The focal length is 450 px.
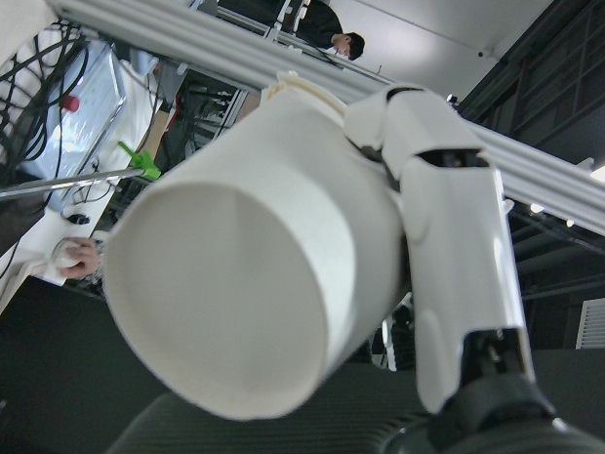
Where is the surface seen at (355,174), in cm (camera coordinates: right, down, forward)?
(1.1, -1.1, 9.6)

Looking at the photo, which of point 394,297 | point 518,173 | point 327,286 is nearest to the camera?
point 327,286

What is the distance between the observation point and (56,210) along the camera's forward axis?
2.767 ft

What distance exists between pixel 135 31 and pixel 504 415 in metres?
0.564

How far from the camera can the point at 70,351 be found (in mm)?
638

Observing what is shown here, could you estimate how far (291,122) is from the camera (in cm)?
10.1

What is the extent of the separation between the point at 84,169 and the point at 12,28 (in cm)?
43.8

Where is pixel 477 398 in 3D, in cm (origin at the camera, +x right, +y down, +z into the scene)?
(2.6, 2.6, 6.7)

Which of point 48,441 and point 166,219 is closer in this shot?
point 166,219

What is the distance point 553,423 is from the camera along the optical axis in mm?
63

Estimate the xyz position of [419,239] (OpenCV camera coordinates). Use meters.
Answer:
(0.022, 0.002, 0.085)

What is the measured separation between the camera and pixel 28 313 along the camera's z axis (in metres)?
0.661

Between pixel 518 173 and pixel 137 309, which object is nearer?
pixel 137 309

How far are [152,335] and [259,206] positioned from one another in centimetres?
3.8

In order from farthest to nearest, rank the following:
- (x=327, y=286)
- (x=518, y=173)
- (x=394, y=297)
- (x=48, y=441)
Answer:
(x=48, y=441), (x=518, y=173), (x=394, y=297), (x=327, y=286)

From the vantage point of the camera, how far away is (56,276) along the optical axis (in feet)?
2.984

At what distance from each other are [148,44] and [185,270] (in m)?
0.513

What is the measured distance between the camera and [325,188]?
0.087 metres

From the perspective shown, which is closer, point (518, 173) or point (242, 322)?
point (242, 322)

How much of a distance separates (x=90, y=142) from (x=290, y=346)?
91.6 cm

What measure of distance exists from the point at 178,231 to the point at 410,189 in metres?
0.046

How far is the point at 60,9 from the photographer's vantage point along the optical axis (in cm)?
52.9

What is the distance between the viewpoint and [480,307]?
0.076m
